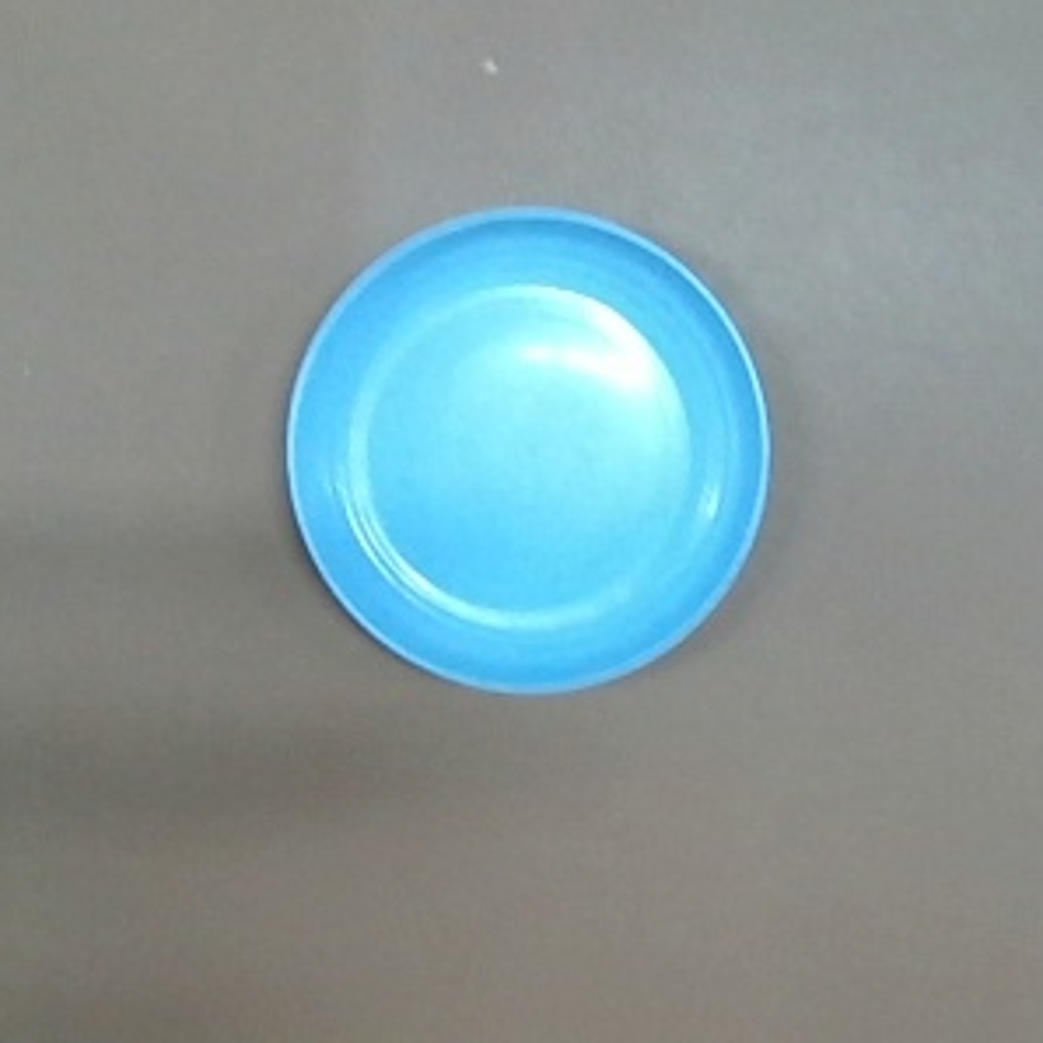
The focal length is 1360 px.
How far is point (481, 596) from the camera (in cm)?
58.5
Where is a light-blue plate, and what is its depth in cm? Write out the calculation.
Location: (530, 414)
Opposite edges: (288, 451), (768, 451)
Apparent span = 768 − 288 = 480 px
True span ≈ 19.9 cm
Distance = focal length × true span / apparent span = 1360 × 19.9 / 480 = 56.4 cm
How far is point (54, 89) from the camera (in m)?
0.553
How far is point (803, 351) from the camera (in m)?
0.572
